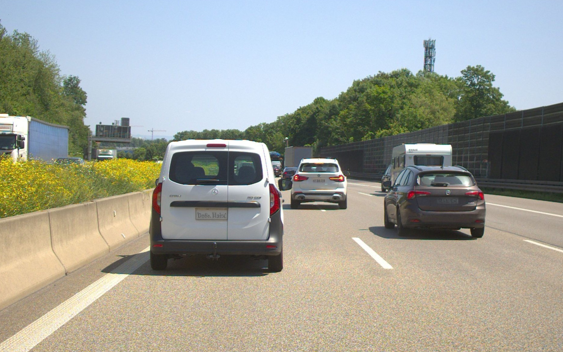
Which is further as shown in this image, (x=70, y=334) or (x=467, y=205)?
(x=467, y=205)

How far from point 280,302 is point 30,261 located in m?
2.87

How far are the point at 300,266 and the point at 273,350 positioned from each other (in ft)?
21.8

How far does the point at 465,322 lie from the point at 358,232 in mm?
12572

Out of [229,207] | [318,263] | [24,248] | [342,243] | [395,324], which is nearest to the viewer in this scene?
[395,324]

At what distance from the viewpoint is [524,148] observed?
204 feet

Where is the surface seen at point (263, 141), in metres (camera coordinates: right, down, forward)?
(-0.24, -0.45, 13.59)

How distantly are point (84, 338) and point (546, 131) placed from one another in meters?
51.6

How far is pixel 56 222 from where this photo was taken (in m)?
13.1

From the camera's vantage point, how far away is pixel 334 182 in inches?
1303

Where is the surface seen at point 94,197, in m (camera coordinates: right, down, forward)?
(-2.89, 0.33, 16.05)

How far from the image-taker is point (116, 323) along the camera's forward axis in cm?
958

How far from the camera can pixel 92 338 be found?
881cm

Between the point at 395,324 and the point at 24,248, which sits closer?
the point at 395,324

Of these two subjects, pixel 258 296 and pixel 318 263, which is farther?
pixel 318 263

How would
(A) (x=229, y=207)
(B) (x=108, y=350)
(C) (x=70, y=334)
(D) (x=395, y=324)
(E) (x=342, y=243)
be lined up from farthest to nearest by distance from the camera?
(E) (x=342, y=243) → (A) (x=229, y=207) → (D) (x=395, y=324) → (C) (x=70, y=334) → (B) (x=108, y=350)

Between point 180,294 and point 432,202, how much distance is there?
372 inches

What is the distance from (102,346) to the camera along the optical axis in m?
8.43

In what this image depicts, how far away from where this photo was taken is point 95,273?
1362 centimetres

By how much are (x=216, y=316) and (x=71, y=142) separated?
62.8m

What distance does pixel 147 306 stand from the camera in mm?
10707

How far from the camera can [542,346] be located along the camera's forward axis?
341 inches

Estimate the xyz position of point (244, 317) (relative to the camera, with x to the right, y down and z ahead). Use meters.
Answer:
(-0.35, 1.35, 9.96)
